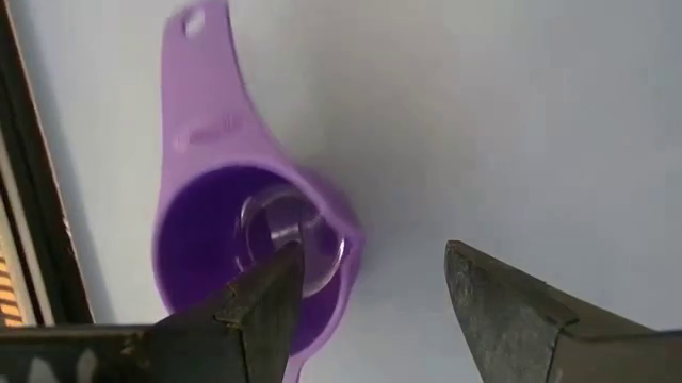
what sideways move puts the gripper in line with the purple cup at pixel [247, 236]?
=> left by 5.2cm
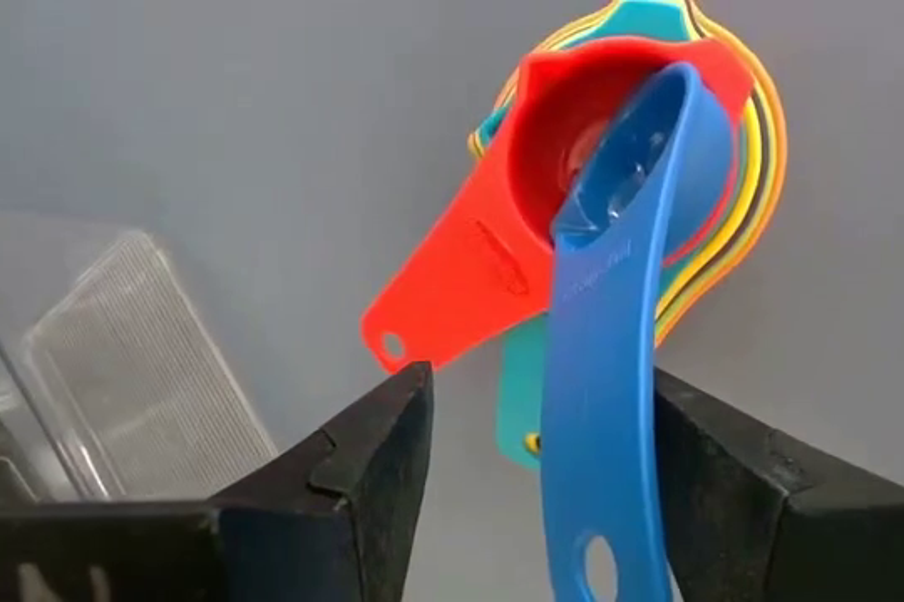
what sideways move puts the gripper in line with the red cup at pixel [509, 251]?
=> left by 0.6cm
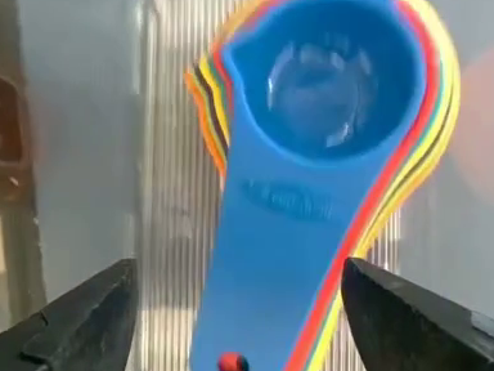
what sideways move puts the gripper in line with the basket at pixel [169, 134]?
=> left by 3.2cm
